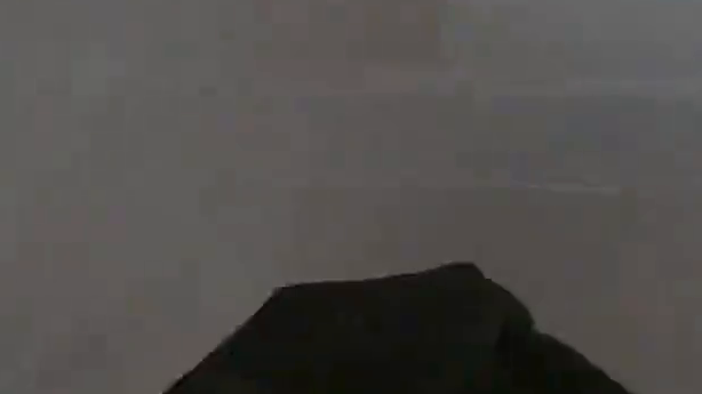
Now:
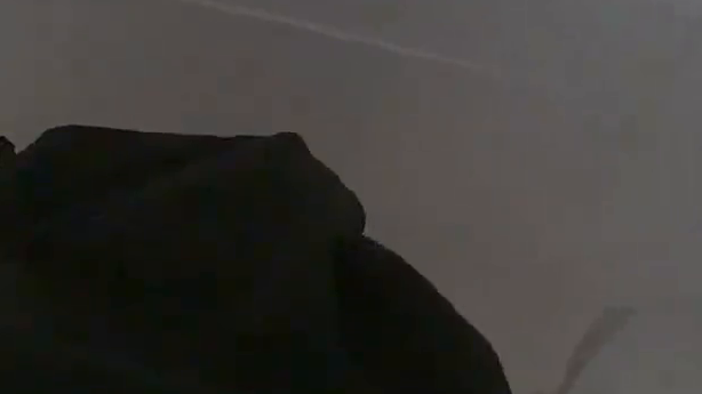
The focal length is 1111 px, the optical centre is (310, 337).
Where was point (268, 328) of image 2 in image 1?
[430, 391]
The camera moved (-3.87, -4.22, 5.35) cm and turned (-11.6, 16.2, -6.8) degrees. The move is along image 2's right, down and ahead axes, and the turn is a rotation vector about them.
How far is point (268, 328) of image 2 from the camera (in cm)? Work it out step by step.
In image 1: (430, 391)
Lens distortion: small
Corrected for the turn = (430, 391) rotated by (11.6, -16.2, 6.8) degrees = (119, 158)
Parallax in y = 158 - 328 = -170 px
Pixels from centre = 158 - 337 = -179 px
Depth = (focal length * move down - pixels from centre * move ahead) / parallax = (1111 * (-4.22) - (-179) * 5.35) / (-170) = (-4688.42 - (-957.65)) / (-170) = -3730.77 / (-170) = 21.9 cm
